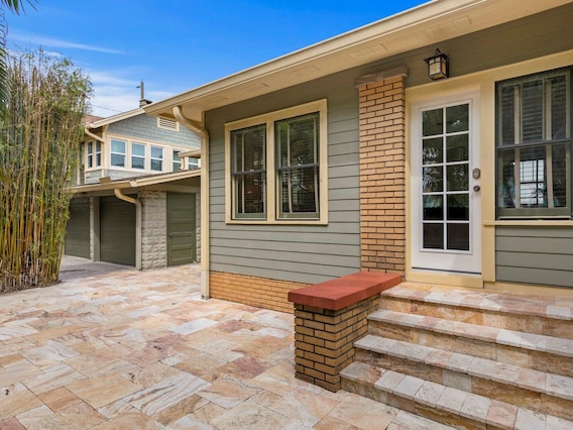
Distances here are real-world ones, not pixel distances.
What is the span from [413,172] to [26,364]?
3882mm

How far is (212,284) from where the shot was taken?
5.27 metres

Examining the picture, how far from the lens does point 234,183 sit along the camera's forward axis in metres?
5.03

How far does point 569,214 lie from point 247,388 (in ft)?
9.09

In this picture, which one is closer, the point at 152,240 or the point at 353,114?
the point at 353,114

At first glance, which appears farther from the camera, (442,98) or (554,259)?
(442,98)

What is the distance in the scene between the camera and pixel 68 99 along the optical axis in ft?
20.9

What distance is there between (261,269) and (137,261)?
195 inches

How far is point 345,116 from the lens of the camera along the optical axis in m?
3.85

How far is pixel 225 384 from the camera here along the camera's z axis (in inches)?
103

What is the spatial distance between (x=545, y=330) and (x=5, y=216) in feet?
23.9

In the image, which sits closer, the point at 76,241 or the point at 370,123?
the point at 370,123

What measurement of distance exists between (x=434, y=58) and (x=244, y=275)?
3407 mm

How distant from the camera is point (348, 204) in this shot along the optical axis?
3.83 metres

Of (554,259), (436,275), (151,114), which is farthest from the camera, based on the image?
(151,114)

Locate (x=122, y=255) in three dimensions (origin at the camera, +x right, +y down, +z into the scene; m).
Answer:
(-4.36, 1.09, 9.40)

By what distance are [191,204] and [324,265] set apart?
6173 mm

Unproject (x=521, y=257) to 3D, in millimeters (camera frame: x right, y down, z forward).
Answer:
(1934, 354, 2916)

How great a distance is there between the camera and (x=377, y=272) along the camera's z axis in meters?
3.59

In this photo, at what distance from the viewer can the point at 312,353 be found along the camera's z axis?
8.61 feet

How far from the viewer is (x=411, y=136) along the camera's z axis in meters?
3.52

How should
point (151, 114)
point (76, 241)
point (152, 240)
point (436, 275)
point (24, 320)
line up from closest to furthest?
1. point (436, 275)
2. point (24, 320)
3. point (151, 114)
4. point (152, 240)
5. point (76, 241)

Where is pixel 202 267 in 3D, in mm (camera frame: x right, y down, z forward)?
(-1275, 801, 5351)
